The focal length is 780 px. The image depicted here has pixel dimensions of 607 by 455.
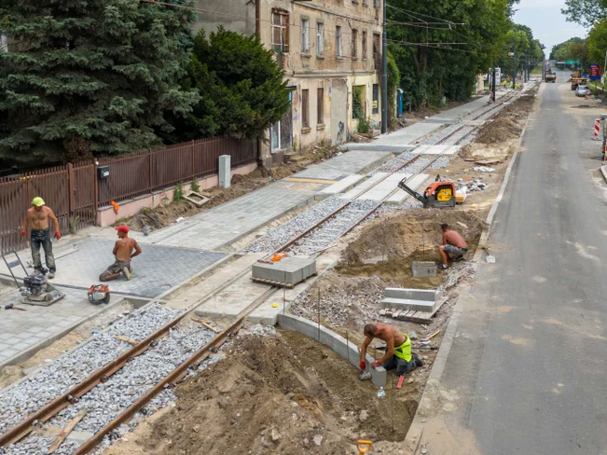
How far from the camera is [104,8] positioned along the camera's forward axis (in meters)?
20.8

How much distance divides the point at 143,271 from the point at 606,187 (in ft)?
60.0

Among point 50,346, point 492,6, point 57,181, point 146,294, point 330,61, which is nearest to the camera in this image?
point 50,346

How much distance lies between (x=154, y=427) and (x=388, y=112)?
135 ft

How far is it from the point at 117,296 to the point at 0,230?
391 cm

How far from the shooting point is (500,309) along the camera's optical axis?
14.1 meters

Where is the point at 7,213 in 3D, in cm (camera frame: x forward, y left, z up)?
(1718, 643, 31)

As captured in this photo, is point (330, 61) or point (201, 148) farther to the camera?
point (330, 61)

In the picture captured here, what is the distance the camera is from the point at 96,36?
21.5 m

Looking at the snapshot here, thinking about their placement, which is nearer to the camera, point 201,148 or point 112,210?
point 112,210

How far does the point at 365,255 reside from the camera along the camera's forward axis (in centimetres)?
1862

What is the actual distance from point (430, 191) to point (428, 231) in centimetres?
316

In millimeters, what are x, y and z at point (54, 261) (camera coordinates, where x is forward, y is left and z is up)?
(16630, 5265, -724)

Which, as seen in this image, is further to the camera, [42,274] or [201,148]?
[201,148]

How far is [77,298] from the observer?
48.2 feet

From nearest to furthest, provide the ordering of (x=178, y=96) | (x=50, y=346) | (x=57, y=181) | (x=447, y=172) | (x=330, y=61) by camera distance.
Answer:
(x=50, y=346)
(x=57, y=181)
(x=178, y=96)
(x=447, y=172)
(x=330, y=61)

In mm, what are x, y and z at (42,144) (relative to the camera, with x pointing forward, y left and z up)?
(21034, 6939, 2187)

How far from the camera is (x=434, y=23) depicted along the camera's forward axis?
60.2m

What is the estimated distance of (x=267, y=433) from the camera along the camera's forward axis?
909 cm

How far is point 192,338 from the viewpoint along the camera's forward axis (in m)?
12.7

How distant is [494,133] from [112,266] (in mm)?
31227

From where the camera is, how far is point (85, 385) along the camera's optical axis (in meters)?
10.8

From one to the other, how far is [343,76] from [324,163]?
8.79m
